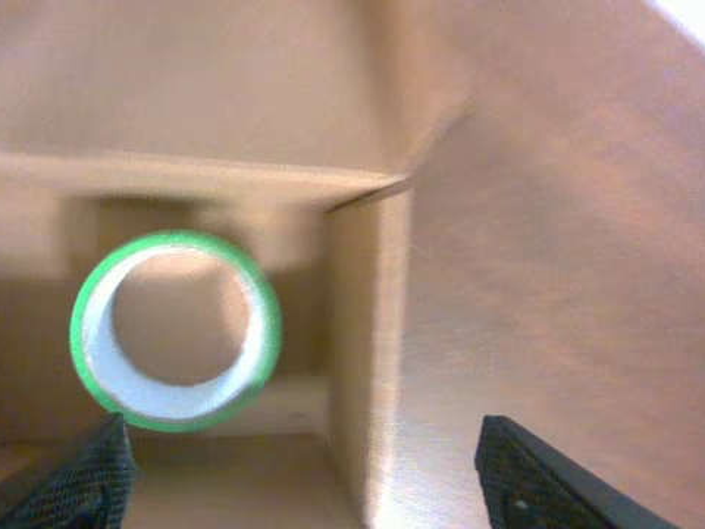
Q: need distance the spot at x=43, y=485 to the spot at x=91, y=498
A. 2.6 in
B. 5.3 in
C. 1.3 in
D. 0.6 in
A: D
Q: Compute the depth of the spot at x=105, y=174 in camera coordinates.
A. 7.2 in
B. 16.5 in
C. 10.9 in
A: A
Q: Could you estimate how far the spot at x=528, y=68 is from the camera?
A. 19.1 in
B. 12.5 in
A: B
Q: Tell me the distance from the viewpoint to the spot at x=91, y=498.
A. 0.7 in
B. 2.9 in
C. 1.4 in
D. 0.3 in
A: B
